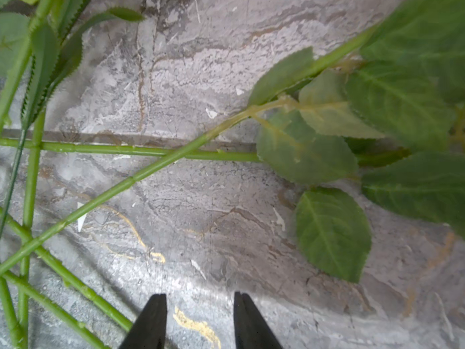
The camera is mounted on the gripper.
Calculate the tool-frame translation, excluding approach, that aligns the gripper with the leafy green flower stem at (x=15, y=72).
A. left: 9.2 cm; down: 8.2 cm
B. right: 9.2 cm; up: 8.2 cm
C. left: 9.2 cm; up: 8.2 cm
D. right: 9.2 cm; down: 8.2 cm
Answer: C
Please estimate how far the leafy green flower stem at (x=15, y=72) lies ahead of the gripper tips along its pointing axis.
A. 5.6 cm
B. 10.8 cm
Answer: A
